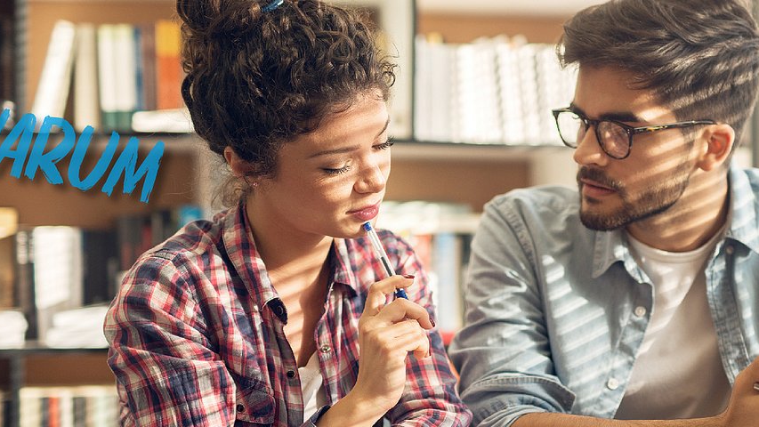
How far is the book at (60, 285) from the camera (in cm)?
223.0
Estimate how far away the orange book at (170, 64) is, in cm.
222.5
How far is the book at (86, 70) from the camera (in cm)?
221.1
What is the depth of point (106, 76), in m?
2.20
